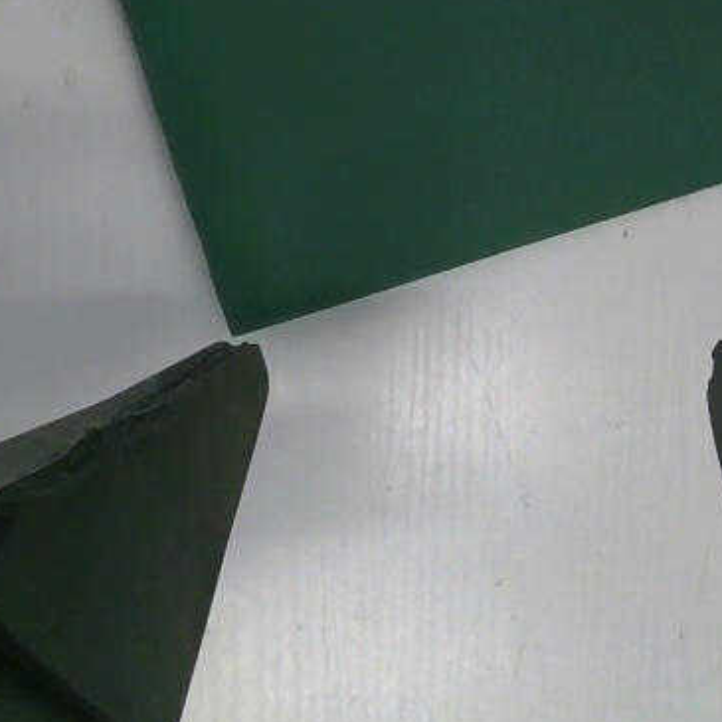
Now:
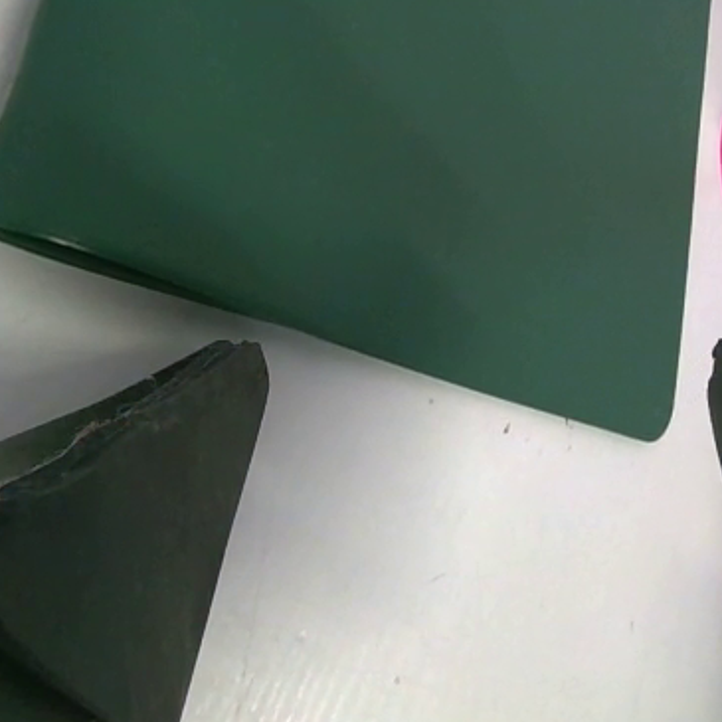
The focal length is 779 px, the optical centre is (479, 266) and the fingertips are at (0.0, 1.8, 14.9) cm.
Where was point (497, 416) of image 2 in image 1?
[613, 231]
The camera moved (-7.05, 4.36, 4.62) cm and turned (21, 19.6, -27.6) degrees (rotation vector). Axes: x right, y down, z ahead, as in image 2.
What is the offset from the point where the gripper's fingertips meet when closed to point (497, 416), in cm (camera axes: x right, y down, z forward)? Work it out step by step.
Match in image 1: (613, 231)
Lens distortion: small
Without the rotation = (613, 231) rotated by (-21, -19.6, 27.6) degrees = (280, 522)
Disparity in x = 280 - 497 = -217 px
Pixels from centre = 280 - 479 = -199 px
Depth = (focal length * move right - pixels from centre * move ahead) / disparity = (779 * (-7.05) - (-199) * 4.62) / (-217) = (-5491.95 - (-919.38)) / (-217) = -4572.57 / (-217) = 21.1 cm
Right of the camera = (x - centre x) * depth / focal length = (497 - 479) * 21.1 / 779 = 0.5 cm
Down from the camera = (y - centre y) * depth / focal length = (416 - 266) * 21.1 / 779 = 4.1 cm
From the fingertips = (right, down, depth) - fingertips = (0.5, 4.1, 21.1) - (0.0, 1.8, 14.9) = (0.5, 2.3, 6.2) cm
If I closed now, would that point be between the fingertips? no
